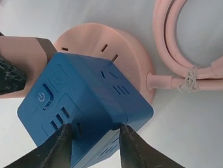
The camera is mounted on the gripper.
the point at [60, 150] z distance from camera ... 10.6cm
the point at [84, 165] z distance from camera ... 16.5cm
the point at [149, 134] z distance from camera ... 22.4cm
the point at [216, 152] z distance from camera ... 19.8cm
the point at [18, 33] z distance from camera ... 29.7cm
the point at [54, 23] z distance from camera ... 27.1cm
